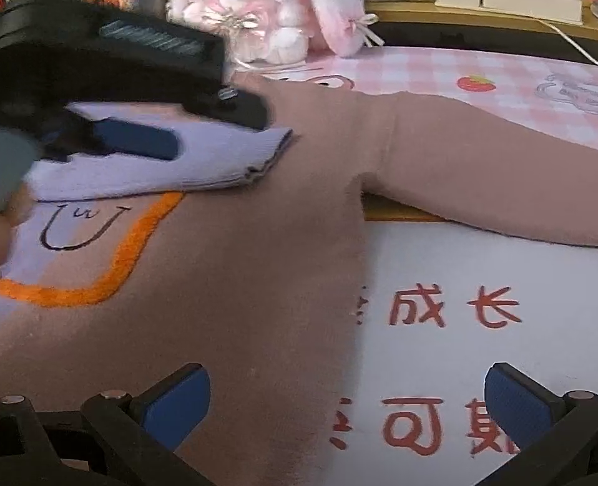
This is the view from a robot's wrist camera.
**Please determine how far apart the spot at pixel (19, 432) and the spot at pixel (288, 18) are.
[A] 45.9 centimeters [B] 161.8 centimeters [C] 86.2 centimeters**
A

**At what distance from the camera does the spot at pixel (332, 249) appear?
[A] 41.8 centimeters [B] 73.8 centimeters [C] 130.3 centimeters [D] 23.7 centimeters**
D

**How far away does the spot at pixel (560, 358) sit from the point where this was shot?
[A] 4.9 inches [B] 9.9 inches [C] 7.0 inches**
C

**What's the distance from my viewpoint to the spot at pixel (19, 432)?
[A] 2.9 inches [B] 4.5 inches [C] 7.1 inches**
A

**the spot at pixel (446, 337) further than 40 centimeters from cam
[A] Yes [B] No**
B

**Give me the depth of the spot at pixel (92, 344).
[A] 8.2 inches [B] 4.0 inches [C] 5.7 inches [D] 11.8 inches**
A

